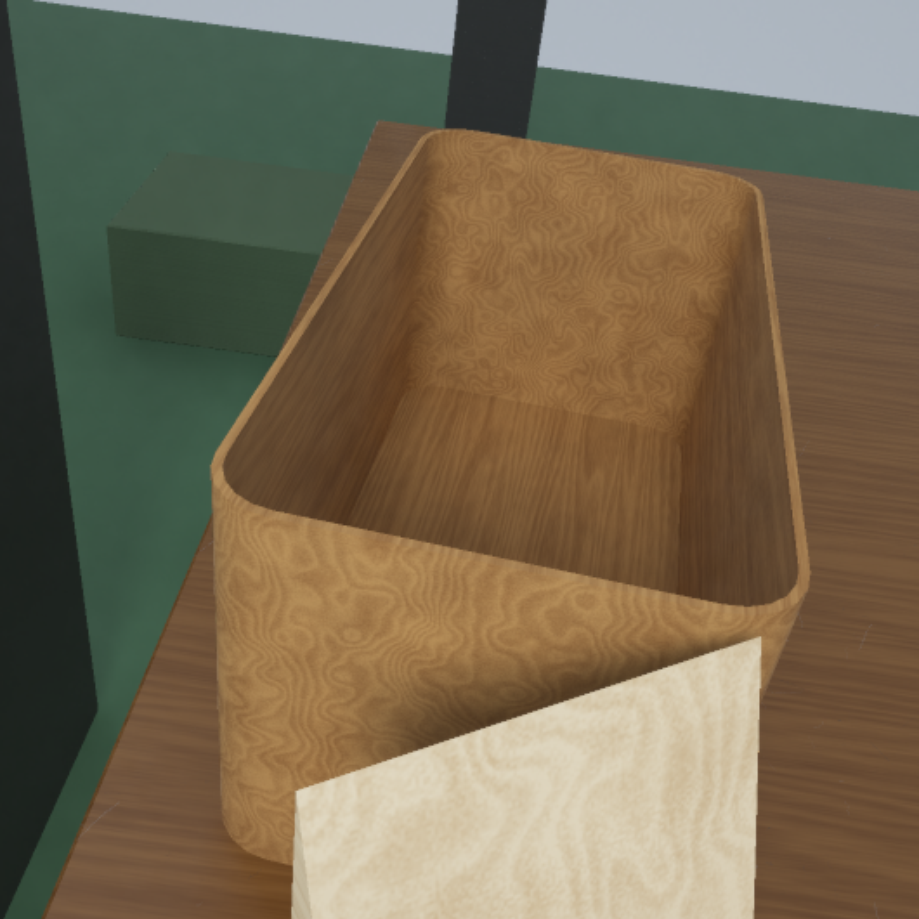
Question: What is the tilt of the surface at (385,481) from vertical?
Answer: Around 90 degrees.

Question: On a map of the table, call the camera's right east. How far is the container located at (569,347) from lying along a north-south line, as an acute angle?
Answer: Around 6 degrees.

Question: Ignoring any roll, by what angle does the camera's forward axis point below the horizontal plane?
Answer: Around 35 degrees.

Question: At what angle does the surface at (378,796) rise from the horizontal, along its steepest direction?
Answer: Around 69 degrees.

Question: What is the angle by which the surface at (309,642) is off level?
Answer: Around 90 degrees.

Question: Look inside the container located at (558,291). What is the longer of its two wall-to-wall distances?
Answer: Around 324mm.

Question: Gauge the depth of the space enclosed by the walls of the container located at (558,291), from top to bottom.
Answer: Around 152mm.

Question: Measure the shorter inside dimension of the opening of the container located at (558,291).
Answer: Around 162mm.

